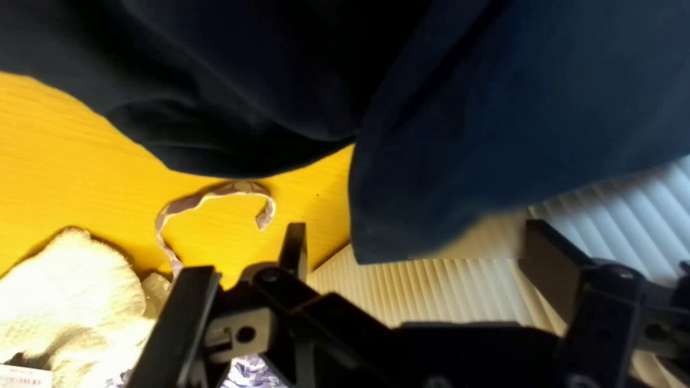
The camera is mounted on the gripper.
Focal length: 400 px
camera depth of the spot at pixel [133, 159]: 169 mm
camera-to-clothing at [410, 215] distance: 118 mm
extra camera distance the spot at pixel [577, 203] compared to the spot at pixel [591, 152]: 28 mm
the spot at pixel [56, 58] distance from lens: 108 mm
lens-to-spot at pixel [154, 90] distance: 127 mm
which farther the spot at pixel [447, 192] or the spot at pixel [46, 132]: The spot at pixel [46, 132]
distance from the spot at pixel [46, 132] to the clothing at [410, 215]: 140 mm
